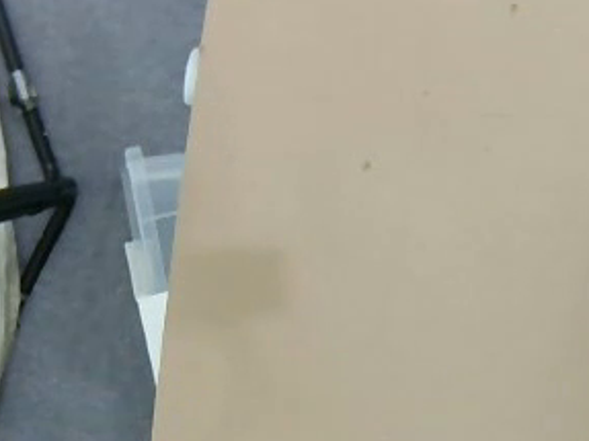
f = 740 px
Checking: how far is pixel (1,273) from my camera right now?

1112 millimetres.

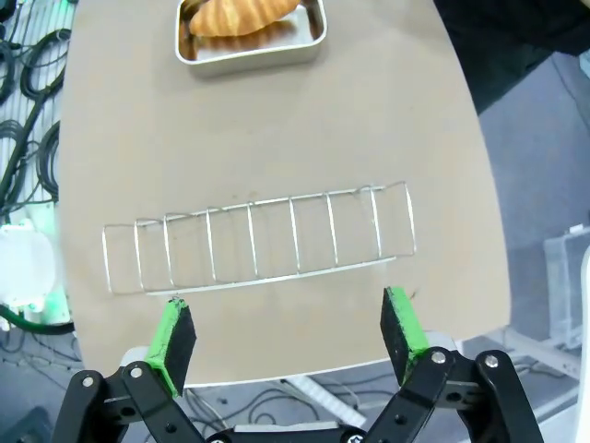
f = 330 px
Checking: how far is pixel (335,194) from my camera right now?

392 millimetres.

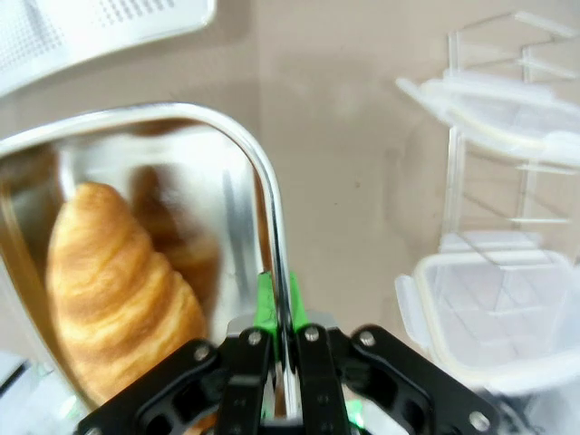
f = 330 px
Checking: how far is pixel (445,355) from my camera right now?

200 millimetres.

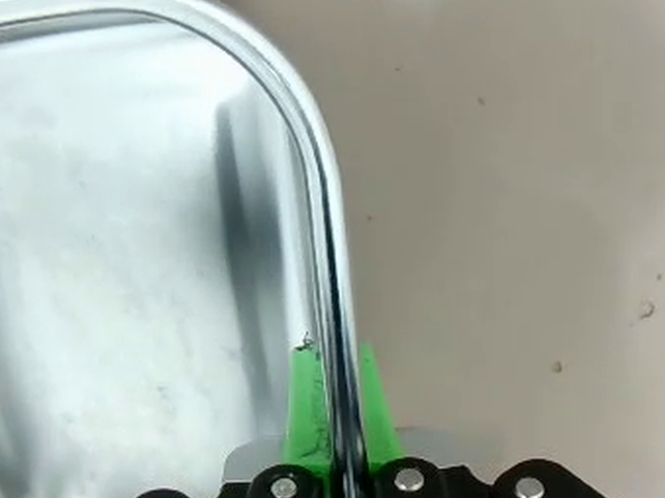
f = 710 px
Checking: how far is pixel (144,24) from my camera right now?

136 millimetres.

